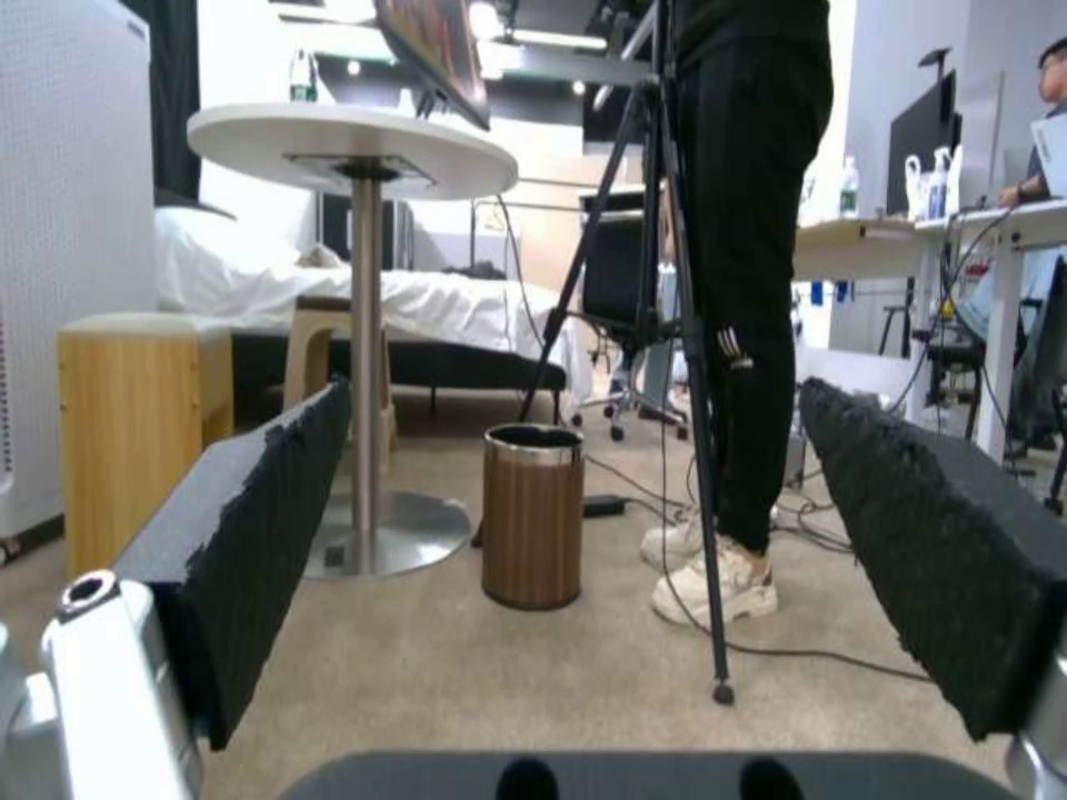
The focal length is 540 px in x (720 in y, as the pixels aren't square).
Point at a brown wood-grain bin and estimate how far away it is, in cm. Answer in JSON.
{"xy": [534, 512], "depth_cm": 106.7}
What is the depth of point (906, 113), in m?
3.989
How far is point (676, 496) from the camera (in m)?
1.864
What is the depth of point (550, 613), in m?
1.084
